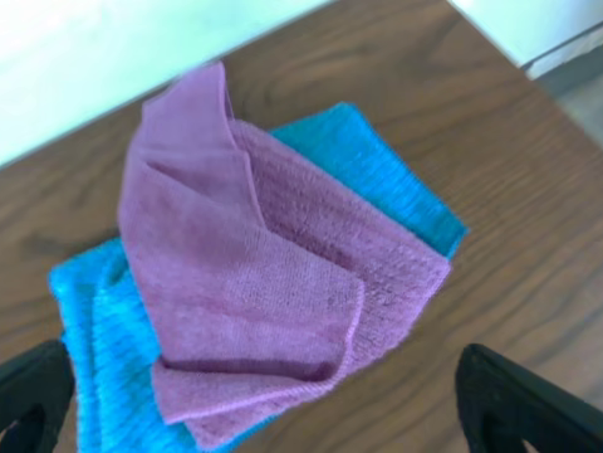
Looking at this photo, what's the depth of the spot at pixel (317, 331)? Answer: 217 mm
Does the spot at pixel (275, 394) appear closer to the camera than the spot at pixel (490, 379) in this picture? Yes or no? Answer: no
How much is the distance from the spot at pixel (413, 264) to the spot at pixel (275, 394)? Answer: 106 mm
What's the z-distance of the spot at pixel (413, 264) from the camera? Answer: 242 mm
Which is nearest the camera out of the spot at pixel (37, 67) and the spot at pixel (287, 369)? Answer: the spot at pixel (287, 369)
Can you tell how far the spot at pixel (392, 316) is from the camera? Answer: 236 mm
